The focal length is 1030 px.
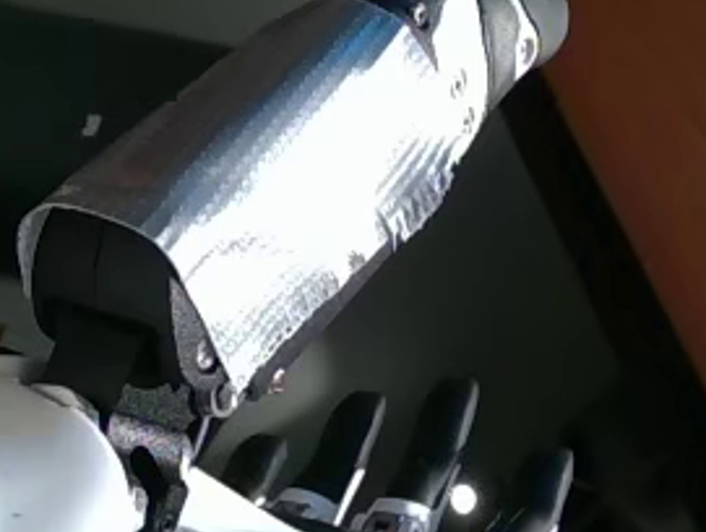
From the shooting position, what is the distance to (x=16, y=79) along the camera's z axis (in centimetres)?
226.1

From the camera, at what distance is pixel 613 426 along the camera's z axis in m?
4.266

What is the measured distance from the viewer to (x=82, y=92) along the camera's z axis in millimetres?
2328

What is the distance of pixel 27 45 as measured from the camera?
2.195 metres

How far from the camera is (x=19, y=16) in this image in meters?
2.135

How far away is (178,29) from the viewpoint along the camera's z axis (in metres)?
2.233

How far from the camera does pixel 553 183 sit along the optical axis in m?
0.694
